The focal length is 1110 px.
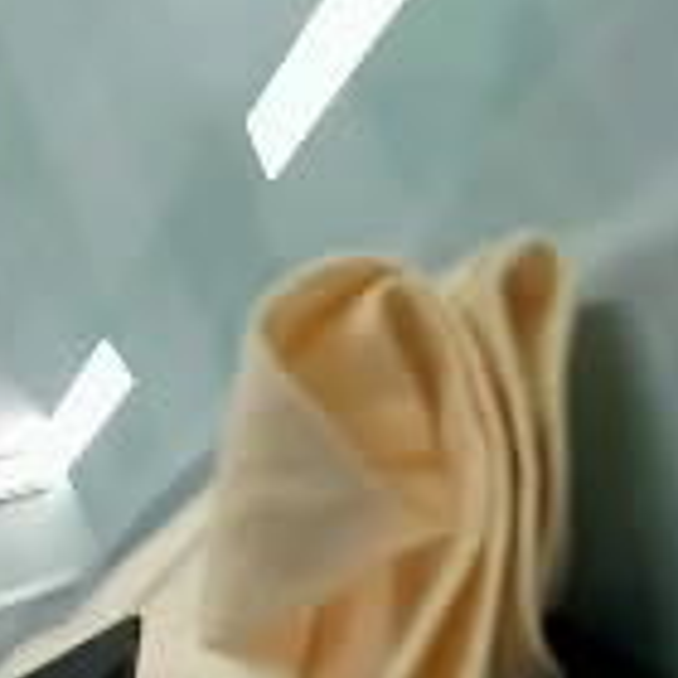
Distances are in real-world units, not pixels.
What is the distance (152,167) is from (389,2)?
2.85 inches

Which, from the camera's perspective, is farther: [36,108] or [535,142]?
[36,108]

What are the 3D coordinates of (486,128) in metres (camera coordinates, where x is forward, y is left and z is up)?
(0.142, -0.018, 0.026)

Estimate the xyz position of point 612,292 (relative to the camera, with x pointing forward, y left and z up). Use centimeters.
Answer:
(13.2, -3.2, 0.5)

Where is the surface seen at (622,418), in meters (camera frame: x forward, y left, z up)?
(0.134, -0.034, -0.010)

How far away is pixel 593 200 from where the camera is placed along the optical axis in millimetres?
131

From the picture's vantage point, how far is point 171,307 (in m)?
0.215

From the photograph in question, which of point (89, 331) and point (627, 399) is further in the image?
point (89, 331)

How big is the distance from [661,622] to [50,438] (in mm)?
182

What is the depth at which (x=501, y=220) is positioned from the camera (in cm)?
14.3

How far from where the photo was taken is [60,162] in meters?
0.240

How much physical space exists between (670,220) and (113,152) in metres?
0.128

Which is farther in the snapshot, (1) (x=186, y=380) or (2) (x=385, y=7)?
(1) (x=186, y=380)

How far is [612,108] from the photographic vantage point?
126 mm

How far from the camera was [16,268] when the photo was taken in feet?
0.891

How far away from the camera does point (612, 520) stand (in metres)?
0.140

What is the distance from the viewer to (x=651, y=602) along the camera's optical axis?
0.452 ft

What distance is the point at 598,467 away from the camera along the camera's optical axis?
13.9 cm

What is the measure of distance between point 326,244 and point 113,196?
0.224 feet

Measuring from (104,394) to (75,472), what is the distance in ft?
0.110

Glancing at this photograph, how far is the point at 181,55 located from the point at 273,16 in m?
0.028
